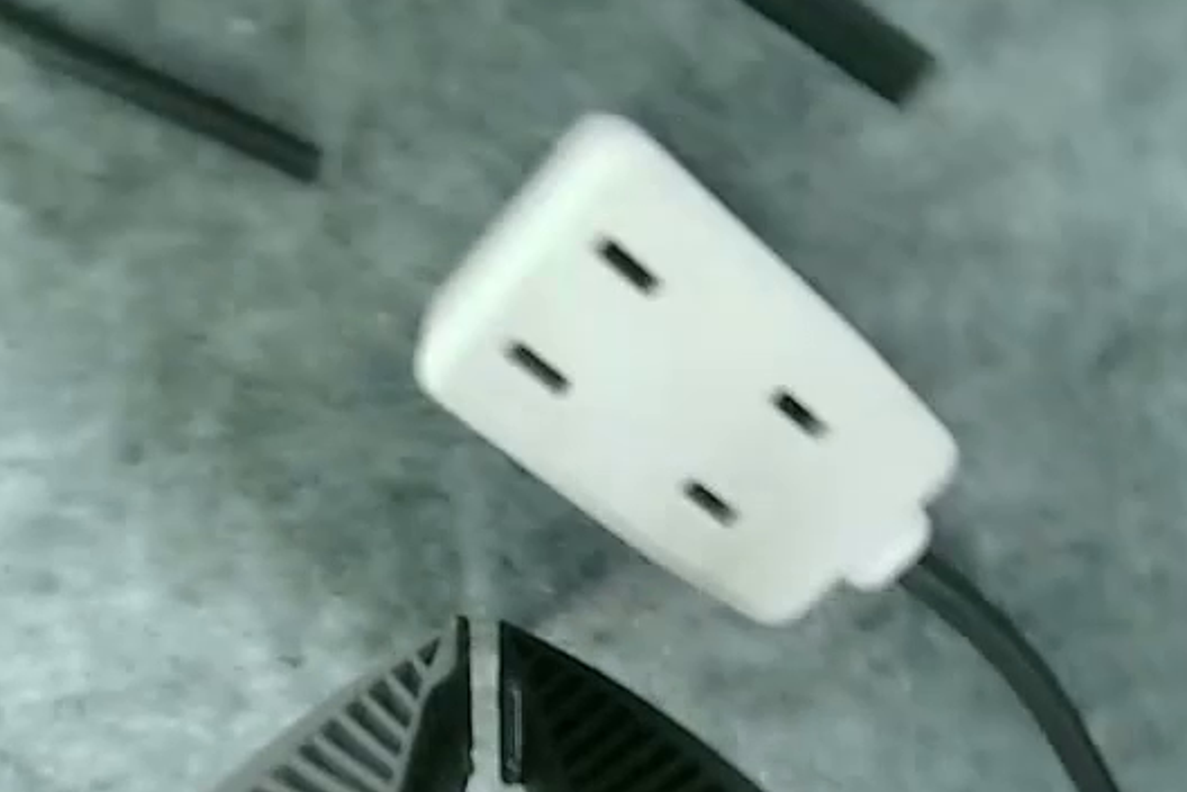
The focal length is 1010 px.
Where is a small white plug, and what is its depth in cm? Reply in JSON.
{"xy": [621, 336], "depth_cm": 9.1}
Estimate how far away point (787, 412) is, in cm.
9.5
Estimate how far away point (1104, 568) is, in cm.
12.3
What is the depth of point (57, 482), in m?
0.116
